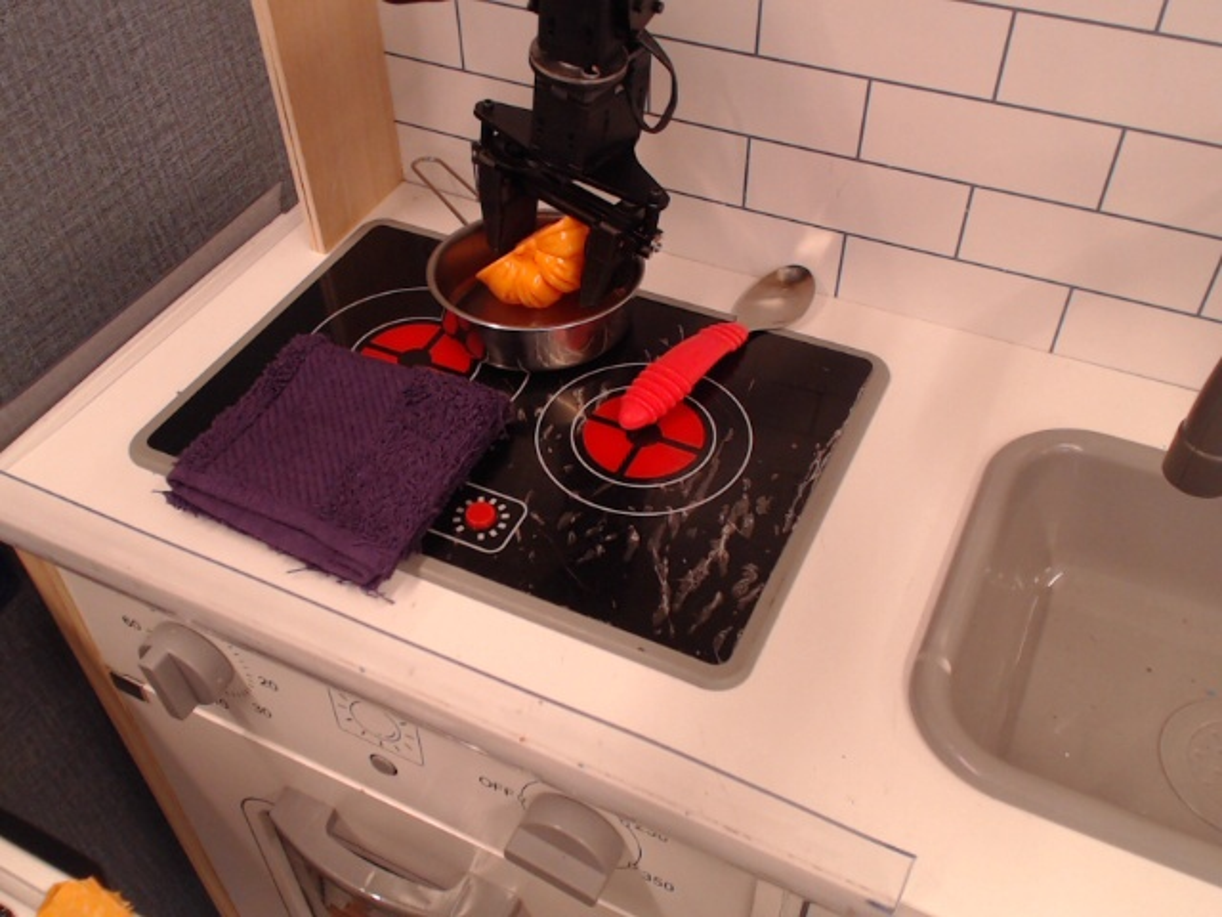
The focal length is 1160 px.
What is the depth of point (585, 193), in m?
0.511
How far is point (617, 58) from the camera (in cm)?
46.8
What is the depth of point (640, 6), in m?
0.454
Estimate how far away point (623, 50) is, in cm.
47.3
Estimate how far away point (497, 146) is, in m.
0.520
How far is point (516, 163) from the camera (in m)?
0.523
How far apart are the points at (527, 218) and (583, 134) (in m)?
0.084
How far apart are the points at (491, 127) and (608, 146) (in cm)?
5.5
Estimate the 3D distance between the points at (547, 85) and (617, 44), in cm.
3.3
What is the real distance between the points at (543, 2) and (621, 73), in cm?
4.2
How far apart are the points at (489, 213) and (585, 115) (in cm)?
8.3
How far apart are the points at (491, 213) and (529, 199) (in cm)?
2.3
